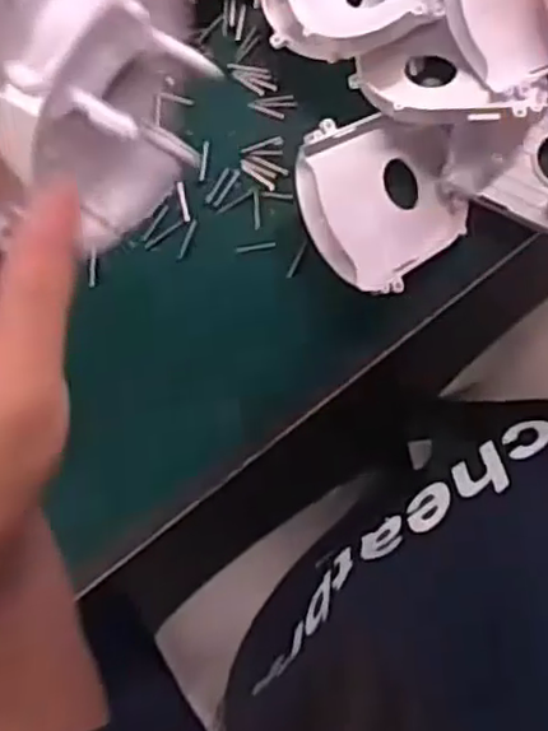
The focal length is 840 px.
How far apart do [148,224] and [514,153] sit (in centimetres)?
17.2

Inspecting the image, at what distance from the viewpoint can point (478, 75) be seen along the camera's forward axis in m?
0.335

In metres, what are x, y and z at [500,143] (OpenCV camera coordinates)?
(0.101, -0.099, 0.355)

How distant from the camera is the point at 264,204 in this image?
0.387m

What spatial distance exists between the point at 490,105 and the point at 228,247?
0.451 feet

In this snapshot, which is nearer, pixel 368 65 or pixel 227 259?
pixel 368 65

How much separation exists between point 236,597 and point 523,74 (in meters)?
0.382

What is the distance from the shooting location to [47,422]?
0.793 ft

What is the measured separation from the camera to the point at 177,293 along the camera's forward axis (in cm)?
39.9

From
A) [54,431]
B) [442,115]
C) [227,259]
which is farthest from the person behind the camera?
[227,259]

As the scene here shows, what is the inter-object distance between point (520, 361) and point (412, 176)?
0.189 meters

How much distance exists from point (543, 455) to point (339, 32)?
0.185 m

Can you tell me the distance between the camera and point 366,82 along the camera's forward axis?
34.0 centimetres

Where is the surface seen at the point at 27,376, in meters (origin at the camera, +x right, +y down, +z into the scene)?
(-0.062, 0.001, 0.231)

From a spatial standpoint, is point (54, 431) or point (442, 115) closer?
point (54, 431)

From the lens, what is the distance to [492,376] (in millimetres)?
514

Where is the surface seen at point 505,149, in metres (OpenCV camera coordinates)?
(0.103, -0.096, 0.356)

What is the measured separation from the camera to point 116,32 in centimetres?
21.0

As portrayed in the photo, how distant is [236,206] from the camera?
1.276 feet

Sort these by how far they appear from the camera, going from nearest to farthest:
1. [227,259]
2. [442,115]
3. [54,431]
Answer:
[54,431] → [442,115] → [227,259]

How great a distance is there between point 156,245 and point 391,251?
11.2 centimetres

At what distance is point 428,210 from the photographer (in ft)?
1.207
